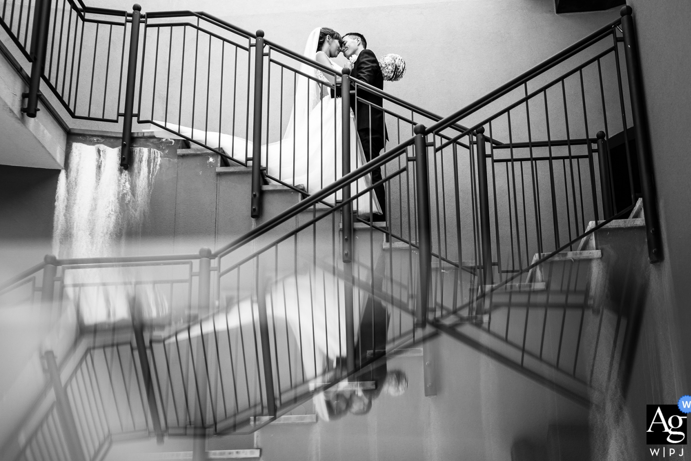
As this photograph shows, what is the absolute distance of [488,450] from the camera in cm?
370

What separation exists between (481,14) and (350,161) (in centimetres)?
337

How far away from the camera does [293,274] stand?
476 centimetres

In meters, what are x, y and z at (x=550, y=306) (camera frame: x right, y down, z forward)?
(1.26, 0.47, 3.89)

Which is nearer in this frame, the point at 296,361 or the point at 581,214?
the point at 296,361

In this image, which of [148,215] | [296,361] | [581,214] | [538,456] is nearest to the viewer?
[538,456]

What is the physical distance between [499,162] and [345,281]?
286 cm

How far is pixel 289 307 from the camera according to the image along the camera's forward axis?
457cm

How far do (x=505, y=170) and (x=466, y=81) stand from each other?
1.31m

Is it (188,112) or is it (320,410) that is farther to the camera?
(188,112)

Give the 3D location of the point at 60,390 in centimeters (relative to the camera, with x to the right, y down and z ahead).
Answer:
(-188, 106, 419)

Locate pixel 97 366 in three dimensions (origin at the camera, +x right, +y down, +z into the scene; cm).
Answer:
(-176, 96, 451)

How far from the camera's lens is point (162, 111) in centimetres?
737

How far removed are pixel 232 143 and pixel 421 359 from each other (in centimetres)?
255

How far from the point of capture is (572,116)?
710 cm

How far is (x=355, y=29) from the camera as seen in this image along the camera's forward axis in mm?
7554

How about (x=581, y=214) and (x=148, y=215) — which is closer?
(x=148, y=215)

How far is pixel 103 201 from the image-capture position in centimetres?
521

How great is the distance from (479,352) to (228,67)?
16.6ft

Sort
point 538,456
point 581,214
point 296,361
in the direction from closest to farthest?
point 538,456 < point 296,361 < point 581,214

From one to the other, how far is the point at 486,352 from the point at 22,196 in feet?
12.8

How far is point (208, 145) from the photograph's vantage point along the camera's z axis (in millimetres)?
5365

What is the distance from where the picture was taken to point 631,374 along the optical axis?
11.8 feet
